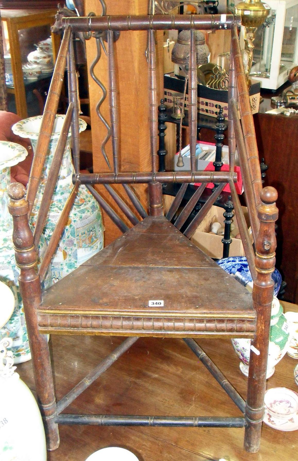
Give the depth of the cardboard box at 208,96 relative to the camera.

around 267 cm

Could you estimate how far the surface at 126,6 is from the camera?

around 238 cm

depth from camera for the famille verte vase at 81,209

around 233 cm

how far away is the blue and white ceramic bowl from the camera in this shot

around 242 cm

